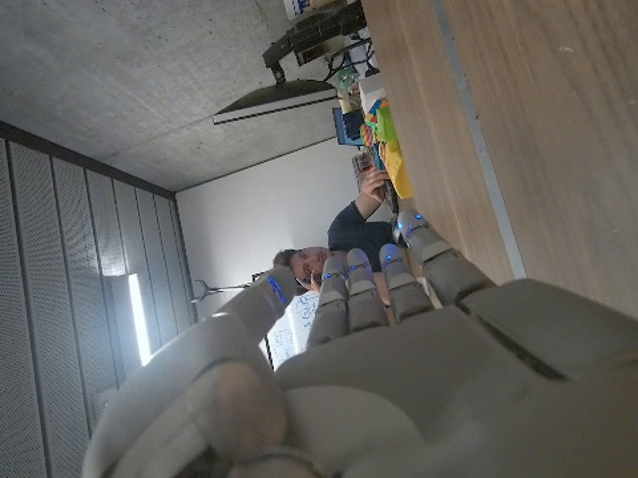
- Say whether the spot at <589, 219> is located less than 0.3 m from the camera that shot this. Yes or no?
- Yes
- So how far away from us is the spot at <45, 367> in this picture, in m? Roughly is fine.
- 1.2 m
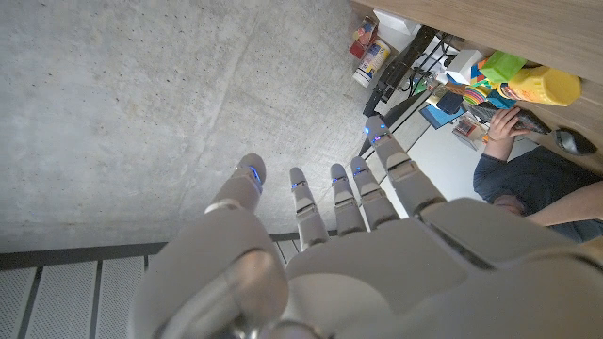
- Say whether the spot at <333, 56> is located less than 0.5 m from the camera that shot this. Yes or no?
- No
- So how far away from us is the spot at <474, 19> in this picture, in m? Roughly is fine.
- 0.4 m
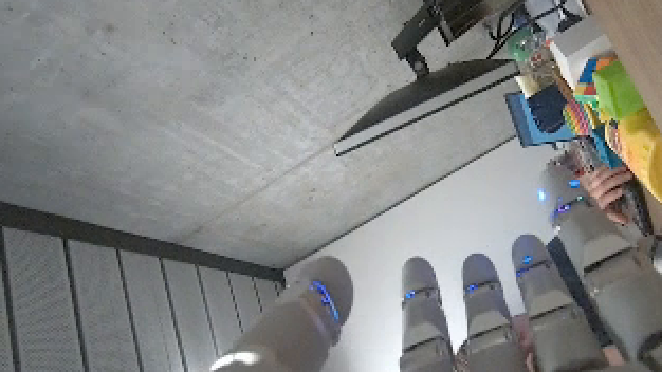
- Say whether the spot at <320, 208> is located less than 4 m from the camera that shot this. Yes or no?
- Yes
- So how far away from us is the spot at <64, 318> in this picture, in m? Roughly is fine.
- 1.5 m
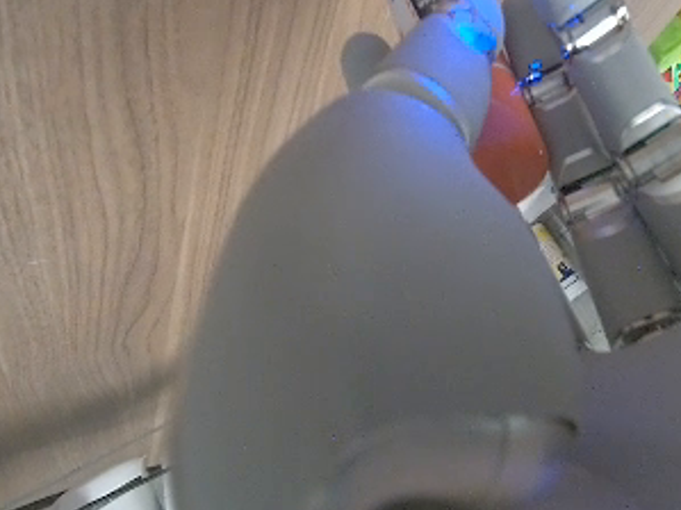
- Say whether the spot at <144, 303> is located less than 0.18 m from the camera that shot this. Yes or no?
- No
- So how far away from us is the spot at <30, 442> in this picture, in m? Roughly is fine.
- 0.5 m
